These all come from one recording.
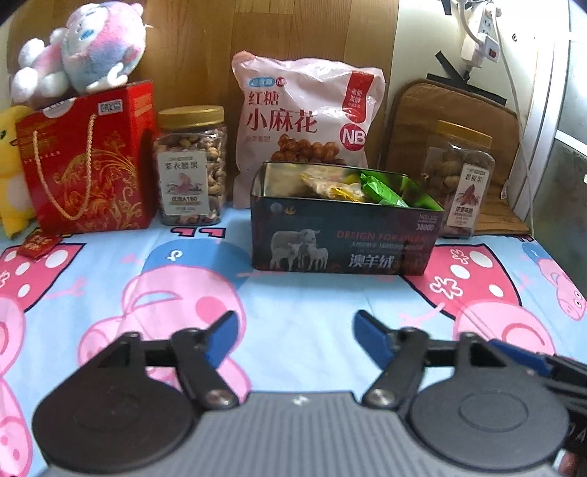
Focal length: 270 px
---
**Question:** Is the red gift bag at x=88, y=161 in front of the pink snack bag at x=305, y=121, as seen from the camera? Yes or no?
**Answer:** yes

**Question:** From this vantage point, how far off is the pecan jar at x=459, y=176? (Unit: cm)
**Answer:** 33 cm

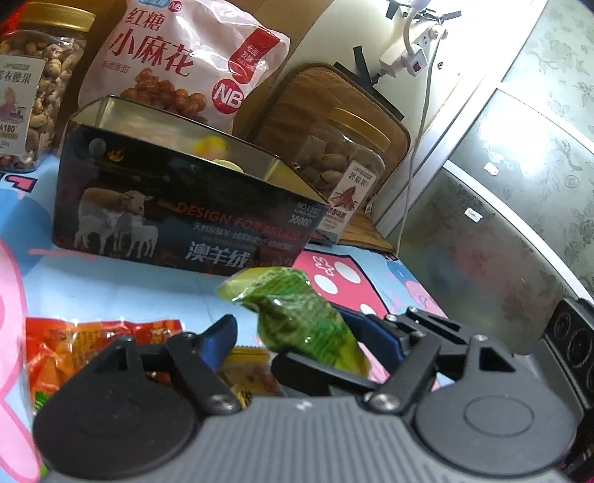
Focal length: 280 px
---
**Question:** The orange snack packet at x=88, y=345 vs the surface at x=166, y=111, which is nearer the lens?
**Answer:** the orange snack packet at x=88, y=345

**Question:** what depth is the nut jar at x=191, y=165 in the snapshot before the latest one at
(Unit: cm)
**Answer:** 31 cm

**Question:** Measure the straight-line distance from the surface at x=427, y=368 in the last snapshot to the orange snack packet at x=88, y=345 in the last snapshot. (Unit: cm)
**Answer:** 14 cm

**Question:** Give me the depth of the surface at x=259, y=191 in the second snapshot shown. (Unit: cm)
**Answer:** 18 cm

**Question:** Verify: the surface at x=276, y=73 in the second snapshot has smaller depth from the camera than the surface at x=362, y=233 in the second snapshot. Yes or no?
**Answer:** yes

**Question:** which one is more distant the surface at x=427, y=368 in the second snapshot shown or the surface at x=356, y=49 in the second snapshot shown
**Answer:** the surface at x=356, y=49 in the second snapshot shown

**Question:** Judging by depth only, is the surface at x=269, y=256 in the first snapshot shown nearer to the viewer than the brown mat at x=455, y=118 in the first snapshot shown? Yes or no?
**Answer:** yes

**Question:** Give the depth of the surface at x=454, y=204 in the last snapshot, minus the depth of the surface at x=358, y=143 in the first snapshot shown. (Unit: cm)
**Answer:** 19 cm

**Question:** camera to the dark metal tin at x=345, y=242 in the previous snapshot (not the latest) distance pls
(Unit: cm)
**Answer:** 27 cm

